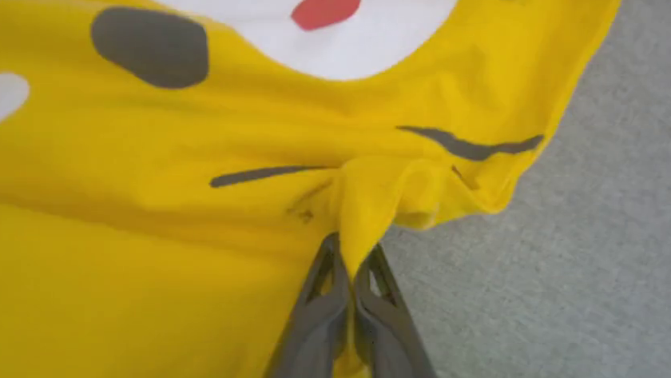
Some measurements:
**Tell me the distance from the camera to the spot at 348,92. Answer in cm.**
10.8 cm

**What is the true 3D distance from the spot at 188,177 to the spot at 449,118? Answer in cm.**
7.3 cm

**Where along the depth axis is the spot at 449,118, counting from the camera? Answer in cm.**
11.1 cm

**distance camera the spot at 518,87
Answer in cm.**
11.3 cm

**How far off is the spot at 172,240 from whoever took this picture? Answer in cm.**
10.2 cm

**is the spot at 1,71 closer than 20 cm to the camera
Answer yes or no.**
yes

**I'm checking: the spot at 0,117 further than 14 cm from the camera? Answer yes or no.**
no

